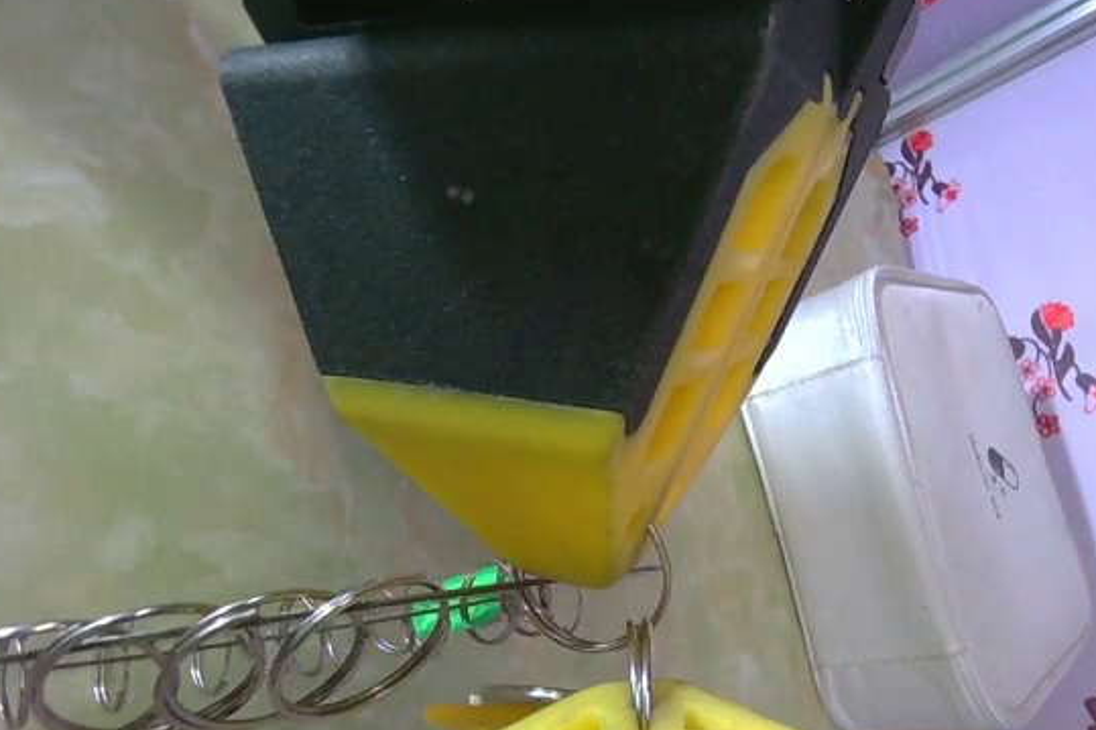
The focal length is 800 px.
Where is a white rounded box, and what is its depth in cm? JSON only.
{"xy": [932, 554], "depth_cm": 39.8}
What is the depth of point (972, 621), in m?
0.40
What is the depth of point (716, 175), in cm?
6.1
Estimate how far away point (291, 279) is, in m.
0.08
